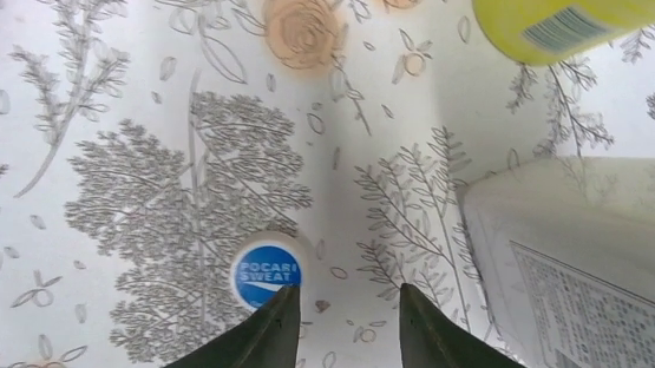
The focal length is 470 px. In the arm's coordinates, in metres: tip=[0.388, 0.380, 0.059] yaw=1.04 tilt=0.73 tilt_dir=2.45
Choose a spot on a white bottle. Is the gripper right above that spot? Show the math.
White bottle: at (603, 254)
Where the gripper would land: (337, 268)
Error right in the picture ≈ 0.050 m
Error up in the picture ≈ 0.022 m
Picture right, in the arm's axes = (cos(yaw), sin(yaw)) = (cos(1.04), sin(1.04)) = (0.506, 0.862)
Picture up, in the arm's axes = (-sin(yaw), cos(yaw)) = (-0.862, 0.506)
Move = error right × picture right + error up × picture up = 0.050 × (0.506, 0.862) + 0.022 × (-0.862, 0.506) = (0.006, 0.054) m
Target = tip + move = (0.388, 0.380) + (0.006, 0.054) = (0.394, 0.434) m
Length of the move = √(0.006² + 0.054²) = 0.054 m
Lined up (within 0.02 m)? 0.054 ≥ 0.02, so no
